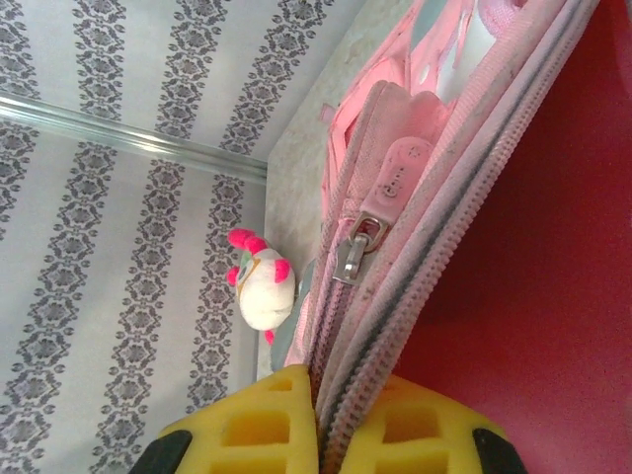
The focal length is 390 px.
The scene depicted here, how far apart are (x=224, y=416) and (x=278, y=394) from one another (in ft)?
0.04

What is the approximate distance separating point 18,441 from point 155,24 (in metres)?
0.65

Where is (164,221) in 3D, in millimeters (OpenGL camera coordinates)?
(-305, 39, -780)

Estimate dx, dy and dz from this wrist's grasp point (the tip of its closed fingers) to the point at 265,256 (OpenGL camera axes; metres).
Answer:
(-0.074, 0.014, -0.467)

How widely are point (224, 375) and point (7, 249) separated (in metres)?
0.43

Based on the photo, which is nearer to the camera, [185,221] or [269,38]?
[269,38]

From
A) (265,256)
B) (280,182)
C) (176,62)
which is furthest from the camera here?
(280,182)

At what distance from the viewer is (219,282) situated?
2.581 ft

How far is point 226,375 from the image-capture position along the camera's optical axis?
727mm

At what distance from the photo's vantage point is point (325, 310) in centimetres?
8.5

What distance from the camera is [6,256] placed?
63.7 centimetres

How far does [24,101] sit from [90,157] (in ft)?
0.47

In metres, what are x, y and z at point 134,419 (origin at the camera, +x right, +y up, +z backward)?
(-0.301, -0.295, -0.638)

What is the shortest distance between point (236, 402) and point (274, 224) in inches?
26.47

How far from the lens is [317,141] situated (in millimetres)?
608

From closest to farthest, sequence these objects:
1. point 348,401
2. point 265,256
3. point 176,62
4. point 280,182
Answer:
point 348,401, point 265,256, point 176,62, point 280,182

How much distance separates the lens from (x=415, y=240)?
0.244 ft

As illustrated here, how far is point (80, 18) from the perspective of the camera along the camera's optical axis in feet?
1.89

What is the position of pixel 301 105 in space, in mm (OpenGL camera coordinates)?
(-27, 249, -712)

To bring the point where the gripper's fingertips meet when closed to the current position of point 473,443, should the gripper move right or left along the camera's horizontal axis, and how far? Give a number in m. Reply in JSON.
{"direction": "right", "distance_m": 0.024}

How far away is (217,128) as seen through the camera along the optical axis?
79.7 centimetres

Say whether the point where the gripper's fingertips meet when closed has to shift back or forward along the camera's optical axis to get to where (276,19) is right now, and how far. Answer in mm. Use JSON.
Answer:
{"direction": "forward", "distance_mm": 482}

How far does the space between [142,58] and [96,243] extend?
335 millimetres

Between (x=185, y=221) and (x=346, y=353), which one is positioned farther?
(x=185, y=221)

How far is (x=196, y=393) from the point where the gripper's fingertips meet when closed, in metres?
0.68

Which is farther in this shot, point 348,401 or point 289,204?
point 289,204

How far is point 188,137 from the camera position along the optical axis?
82.2 cm
